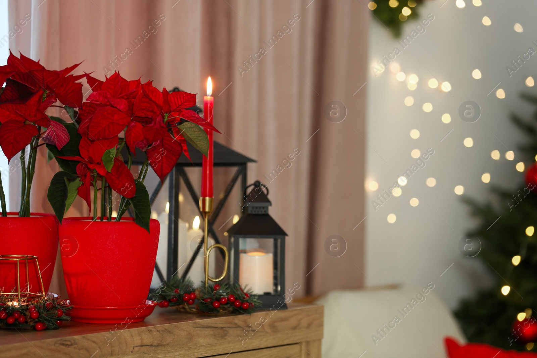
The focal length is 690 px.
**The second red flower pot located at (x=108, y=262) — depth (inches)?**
Roughly 42.2 in from the viewpoint.

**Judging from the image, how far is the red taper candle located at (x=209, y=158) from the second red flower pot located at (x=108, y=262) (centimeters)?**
Approximately 28.2 cm.

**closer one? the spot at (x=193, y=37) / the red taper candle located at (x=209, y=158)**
The red taper candle located at (x=209, y=158), it seems.

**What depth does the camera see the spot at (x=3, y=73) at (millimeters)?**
1035 mm or so.

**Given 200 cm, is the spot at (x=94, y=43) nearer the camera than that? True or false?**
True.

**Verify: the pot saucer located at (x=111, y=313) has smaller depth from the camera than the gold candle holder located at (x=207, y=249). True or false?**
True.

